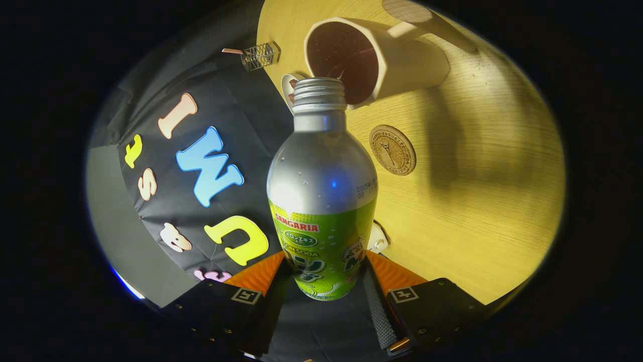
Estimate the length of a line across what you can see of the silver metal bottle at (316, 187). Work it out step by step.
Physical size: about 5.9 cm
Edges: (267, 178), (376, 198)
Apparent size = sqrt((376 - 267)^2 + (198 - 178)^2) = 111 px
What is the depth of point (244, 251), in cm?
71.1
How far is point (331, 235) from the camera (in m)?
0.08
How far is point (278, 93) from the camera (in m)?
0.62
